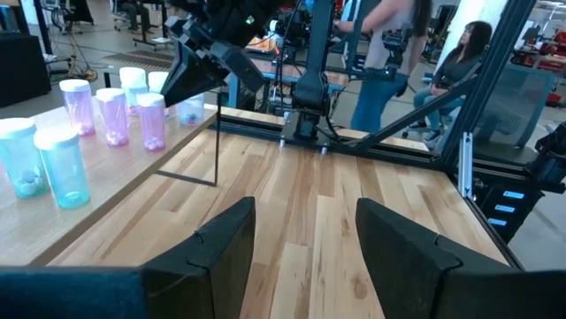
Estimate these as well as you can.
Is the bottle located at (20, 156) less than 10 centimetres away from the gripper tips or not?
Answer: no
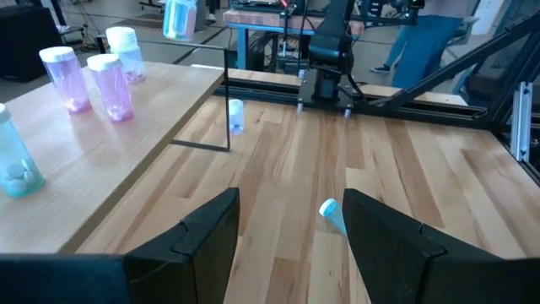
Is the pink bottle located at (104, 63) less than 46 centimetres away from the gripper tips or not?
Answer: yes
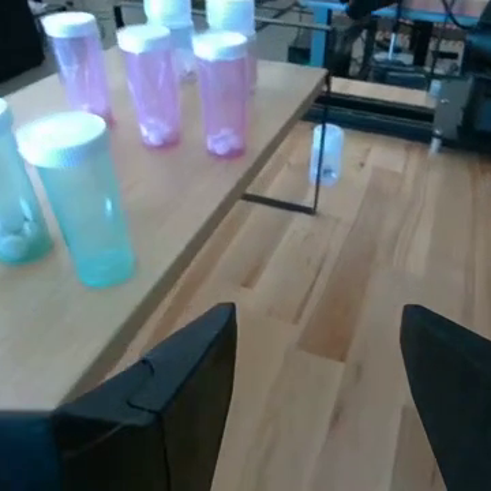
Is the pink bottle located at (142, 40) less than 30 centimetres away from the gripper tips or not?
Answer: yes
